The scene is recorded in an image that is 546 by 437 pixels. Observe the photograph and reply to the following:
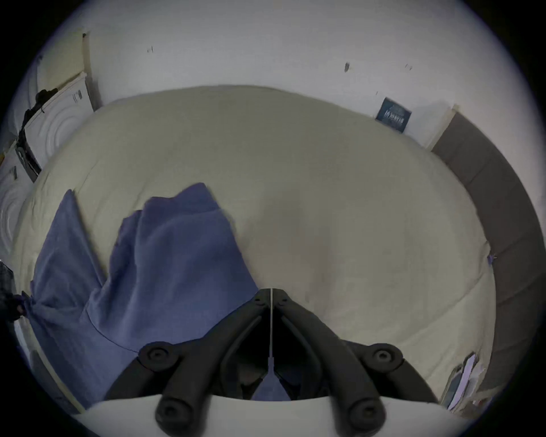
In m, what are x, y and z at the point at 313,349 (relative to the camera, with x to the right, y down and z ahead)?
(0.016, 0.051, 0.049)

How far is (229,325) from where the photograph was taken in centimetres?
6.5

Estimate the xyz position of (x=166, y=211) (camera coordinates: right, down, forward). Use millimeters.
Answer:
(-126, -8, 165)

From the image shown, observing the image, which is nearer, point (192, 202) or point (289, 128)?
point (192, 202)

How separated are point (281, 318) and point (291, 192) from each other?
14.4 centimetres

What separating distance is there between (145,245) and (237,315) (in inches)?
5.64

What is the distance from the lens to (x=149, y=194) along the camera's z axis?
0.559ft

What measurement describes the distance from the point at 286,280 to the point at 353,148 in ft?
0.89

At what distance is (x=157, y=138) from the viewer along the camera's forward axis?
23.5 centimetres

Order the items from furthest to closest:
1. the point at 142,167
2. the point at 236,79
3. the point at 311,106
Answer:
1. the point at 236,79
2. the point at 311,106
3. the point at 142,167

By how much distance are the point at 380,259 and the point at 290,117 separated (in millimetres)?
317

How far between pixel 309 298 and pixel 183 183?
7.65 inches

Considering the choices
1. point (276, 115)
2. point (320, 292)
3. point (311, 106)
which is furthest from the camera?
point (311, 106)

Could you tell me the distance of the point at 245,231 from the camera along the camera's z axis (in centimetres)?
16.1

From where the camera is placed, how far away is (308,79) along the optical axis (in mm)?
503

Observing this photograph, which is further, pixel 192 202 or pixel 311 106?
pixel 311 106

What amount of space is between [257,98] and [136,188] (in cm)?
37.4

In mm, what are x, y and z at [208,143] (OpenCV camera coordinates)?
(-104, -121, 229)

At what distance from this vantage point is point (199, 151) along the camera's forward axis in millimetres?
217

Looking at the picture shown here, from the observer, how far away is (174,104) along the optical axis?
336mm

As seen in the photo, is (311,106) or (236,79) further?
(236,79)

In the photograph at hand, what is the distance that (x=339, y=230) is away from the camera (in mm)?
171

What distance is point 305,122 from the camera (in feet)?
0.99
